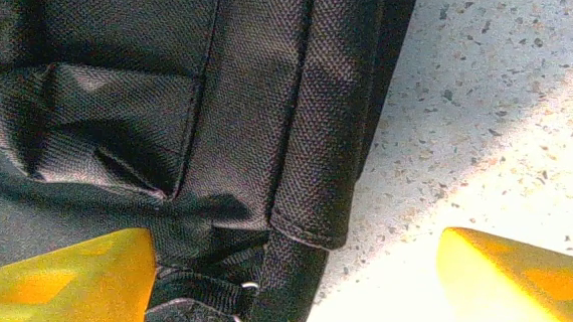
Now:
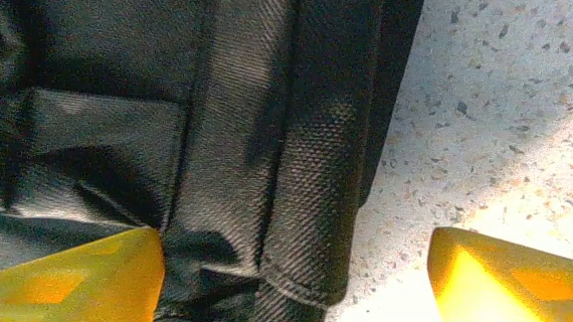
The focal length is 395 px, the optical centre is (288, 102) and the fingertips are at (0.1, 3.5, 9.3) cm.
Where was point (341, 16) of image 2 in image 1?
out of view
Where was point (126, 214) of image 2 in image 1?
[141, 179]
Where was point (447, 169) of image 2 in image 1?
[433, 150]
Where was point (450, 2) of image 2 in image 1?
[440, 0]
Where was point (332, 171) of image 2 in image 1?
[339, 129]
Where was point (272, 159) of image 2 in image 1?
[284, 122]
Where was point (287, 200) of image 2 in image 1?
[297, 157]
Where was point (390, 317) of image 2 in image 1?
[378, 286]
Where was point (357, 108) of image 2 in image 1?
[362, 76]
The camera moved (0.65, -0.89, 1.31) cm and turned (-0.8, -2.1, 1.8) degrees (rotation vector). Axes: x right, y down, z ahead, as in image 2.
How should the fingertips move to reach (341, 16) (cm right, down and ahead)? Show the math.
Same point in image 1: out of view, so can't triangulate
Depth by eye ≈ 8.4 cm
Right of the camera = (x - centre x) · depth / focal length = (341 - 288) · 8.4 / 395 = 1.1 cm
Down from the camera = (y - centre y) · depth / focal length = (16 - 102) · 8.4 / 395 = -1.8 cm
Offset = (right, down, depth) - fingertips = (1.1, -1.8, 8.4) - (0.1, 3.5, 9.3) = (1.0, -5.3, -0.9) cm
Would the fingertips close on that exact spot? no
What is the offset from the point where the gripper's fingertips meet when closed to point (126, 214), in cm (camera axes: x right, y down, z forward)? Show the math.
Same point in image 1: (141, 179)
Lens distortion: small
Corrected for the turn = (141, 179) rotated by (0.8, 2.1, -1.8) degrees = (160, 177)
Disparity in y = 177 - 214 = -37 px
Pixels from centre = 177 - 102 = 75 px
Depth = (focal length · move down - pixels from centre · move ahead) / disparity = (395 · (-0.89) - 75 · 1.31) / (-37) = (-351.55 - 98.25) / (-37) = -449.8 / (-37) = 12.2 cm
Right of the camera = (x - centre x) · depth / focal length = (126 - 288) · 12.2 / 395 = -5.0 cm
Down from the camera = (y - centre y) · depth / focal length = (214 - 102) · 12.2 / 395 = 3.5 cm
Offset = (right, down, depth) - fingertips = (-5.0, 3.5, 12.2) - (0.1, 3.5, 9.3) = (-5.1, 0.0, 2.9) cm
Would the fingertips close on that exact spot? no
